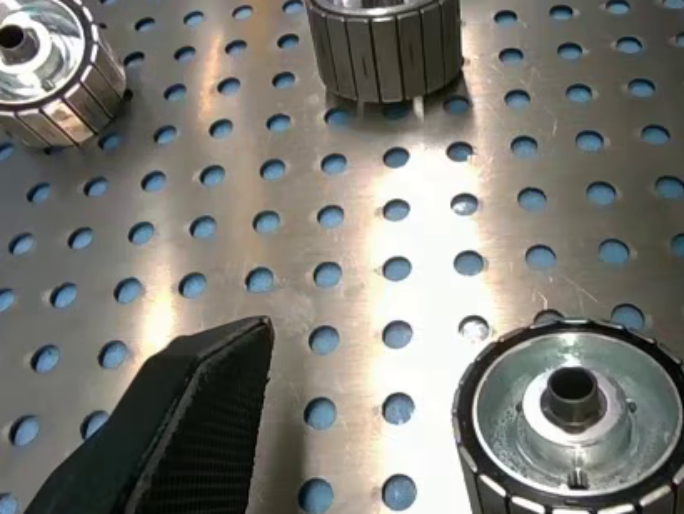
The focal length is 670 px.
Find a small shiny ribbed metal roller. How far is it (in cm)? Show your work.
Pixel: (384, 14)
Edges: (312, 34), (459, 24)
Apparent size = sqrt((459 - 312)^2 + (34 - 24)^2) = 147 px
Physical size ≈ 3.3 cm
Depth = focal length * physical size / apparent size = 670 * 3.3 / 147 = 15.0 cm
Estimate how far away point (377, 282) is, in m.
0.128
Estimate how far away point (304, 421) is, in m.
0.114
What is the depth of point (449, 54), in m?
0.151
